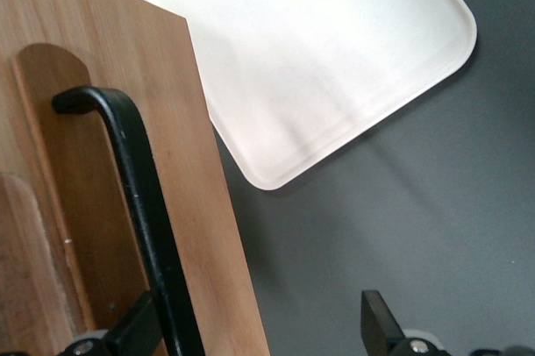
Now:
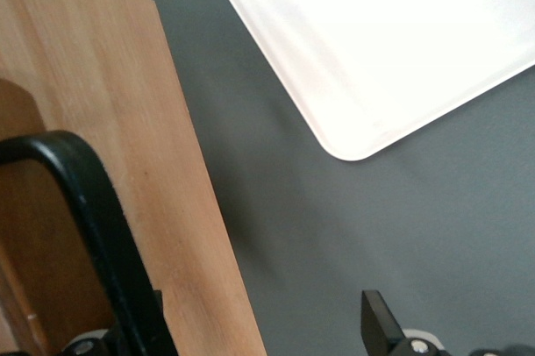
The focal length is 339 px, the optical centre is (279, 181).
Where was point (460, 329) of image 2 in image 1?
hidden
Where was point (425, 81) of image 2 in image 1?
[323, 123]
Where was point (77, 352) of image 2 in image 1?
on the gripper
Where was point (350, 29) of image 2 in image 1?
[264, 82]
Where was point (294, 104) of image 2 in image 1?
[225, 142]
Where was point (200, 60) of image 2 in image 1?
hidden
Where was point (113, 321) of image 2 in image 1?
moved
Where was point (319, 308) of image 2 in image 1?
hidden
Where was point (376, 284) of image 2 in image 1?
[299, 305]
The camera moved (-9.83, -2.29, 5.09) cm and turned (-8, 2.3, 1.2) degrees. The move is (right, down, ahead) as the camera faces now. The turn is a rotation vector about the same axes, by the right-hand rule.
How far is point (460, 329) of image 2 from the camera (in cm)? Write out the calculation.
Same point in image 1: hidden, so can't triangulate
Depth ≈ 35.5 cm
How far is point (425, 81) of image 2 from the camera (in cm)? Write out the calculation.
Same point in image 1: (323, 123)
Lens distortion: small
Corrected for the turn = (323, 123) rotated by (8, -2.3, -1.2) degrees = (309, 72)
Parallax in x = 309 - 425 = -116 px
Pixels from centre = 309 - 279 = 30 px
Depth = (focal length × move right - pixels from centre × move ahead) / parallax = (339 × (-9.83) - 30 × 5.09) / (-116) = (-3332.37 - 152.7) / (-116) = -3485.07 / (-116) = 30.0 cm
